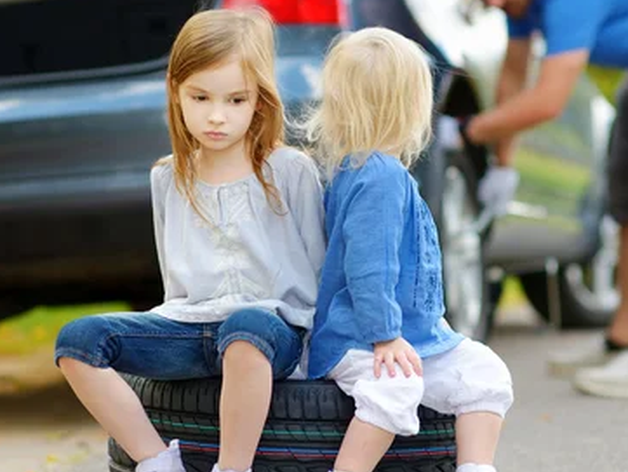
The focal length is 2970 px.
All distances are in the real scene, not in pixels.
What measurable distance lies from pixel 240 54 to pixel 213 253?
404 millimetres

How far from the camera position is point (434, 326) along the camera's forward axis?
5.87m

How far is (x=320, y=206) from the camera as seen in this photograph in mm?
6055

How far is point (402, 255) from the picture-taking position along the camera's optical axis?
19.1ft

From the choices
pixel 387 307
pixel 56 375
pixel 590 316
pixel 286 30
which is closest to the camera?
pixel 387 307

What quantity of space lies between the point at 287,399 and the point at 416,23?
2.77 meters

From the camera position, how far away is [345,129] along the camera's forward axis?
19.2 ft

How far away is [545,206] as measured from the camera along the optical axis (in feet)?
37.8

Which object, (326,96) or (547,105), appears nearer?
(326,96)

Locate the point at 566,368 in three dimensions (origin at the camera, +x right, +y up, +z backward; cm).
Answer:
(90, -47, -1064)

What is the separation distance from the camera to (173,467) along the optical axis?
5.90 meters

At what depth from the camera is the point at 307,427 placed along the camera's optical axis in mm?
5747

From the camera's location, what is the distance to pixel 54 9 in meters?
10.0

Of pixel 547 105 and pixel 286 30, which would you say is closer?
pixel 286 30

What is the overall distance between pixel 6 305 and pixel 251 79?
3114mm

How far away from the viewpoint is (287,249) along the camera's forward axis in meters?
6.04

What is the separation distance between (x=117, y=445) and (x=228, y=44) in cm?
87

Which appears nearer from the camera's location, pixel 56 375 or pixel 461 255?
pixel 461 255

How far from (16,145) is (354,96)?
2026 mm

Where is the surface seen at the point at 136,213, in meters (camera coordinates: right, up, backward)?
(-0.44, 0.06, -7.45)

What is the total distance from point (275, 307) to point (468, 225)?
398 cm

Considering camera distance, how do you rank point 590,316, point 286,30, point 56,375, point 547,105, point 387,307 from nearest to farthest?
point 387,307
point 286,30
point 547,105
point 56,375
point 590,316

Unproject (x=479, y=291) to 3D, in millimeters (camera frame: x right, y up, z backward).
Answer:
(551, -186, -9904)
